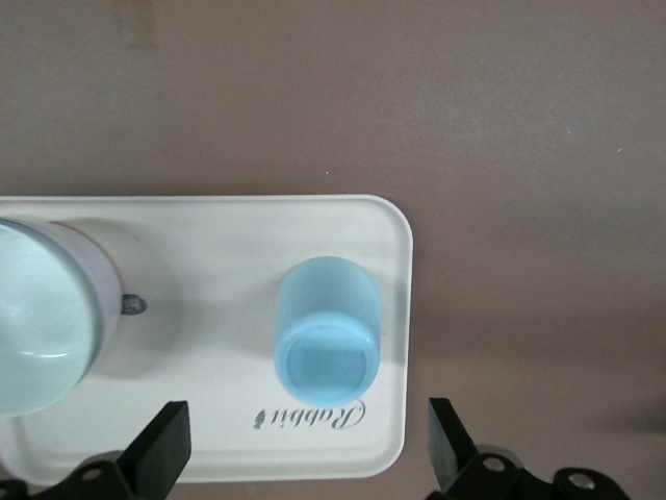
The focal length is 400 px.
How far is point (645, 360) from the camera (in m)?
0.313
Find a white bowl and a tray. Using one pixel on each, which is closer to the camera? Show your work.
White bowl: pixel (36, 323), depth: about 27.0 cm
Tray: pixel (207, 438), depth: about 31.4 cm
Comparison: 27.0 < 31.4
Closer: white bowl
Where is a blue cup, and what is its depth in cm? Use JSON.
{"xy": [325, 345], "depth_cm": 20.6}
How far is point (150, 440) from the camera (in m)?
0.121
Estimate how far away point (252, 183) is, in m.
0.271
